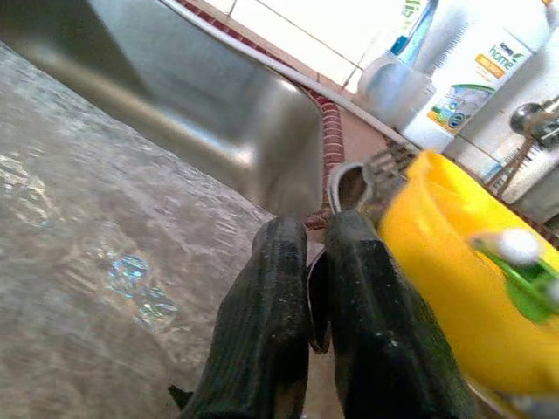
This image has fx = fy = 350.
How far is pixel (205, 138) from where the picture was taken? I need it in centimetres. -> 47.3 cm
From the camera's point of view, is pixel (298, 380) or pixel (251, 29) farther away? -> pixel (251, 29)
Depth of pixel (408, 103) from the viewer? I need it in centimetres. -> 41.8 cm
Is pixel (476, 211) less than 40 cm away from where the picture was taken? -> yes
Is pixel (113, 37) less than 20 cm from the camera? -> no
